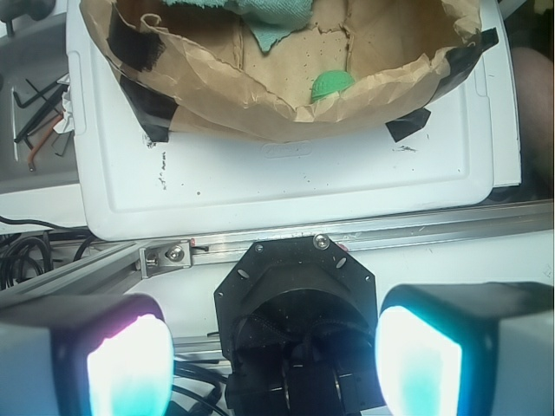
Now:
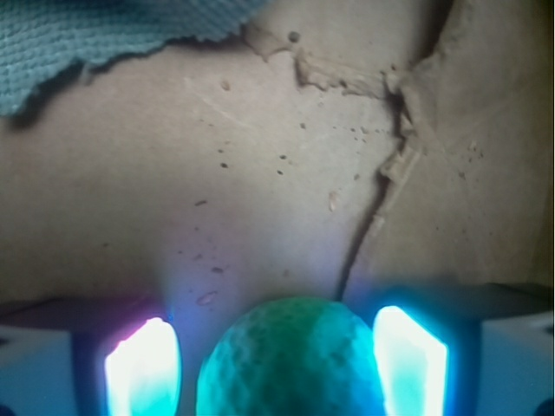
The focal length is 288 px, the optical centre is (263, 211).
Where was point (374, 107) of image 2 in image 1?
[339, 33]
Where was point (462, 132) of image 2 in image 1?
[365, 31]
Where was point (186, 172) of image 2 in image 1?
[301, 58]
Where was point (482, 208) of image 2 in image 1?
[378, 48]
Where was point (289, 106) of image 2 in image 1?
[319, 38]
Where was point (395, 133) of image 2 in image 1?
[346, 37]
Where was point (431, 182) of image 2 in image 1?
[359, 46]
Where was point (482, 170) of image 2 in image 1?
[375, 39]
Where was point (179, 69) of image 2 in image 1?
[294, 38]
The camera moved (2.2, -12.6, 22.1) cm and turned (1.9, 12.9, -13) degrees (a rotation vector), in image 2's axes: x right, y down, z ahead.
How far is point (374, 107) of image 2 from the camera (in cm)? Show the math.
In image 1: (339, 33)
Lens distortion: too large to triangulate
Depth by eye: about 6.7 cm
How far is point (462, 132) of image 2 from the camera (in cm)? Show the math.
In image 1: (365, 31)
Lens distortion: too large to triangulate
Depth by eye: about 6.9 cm
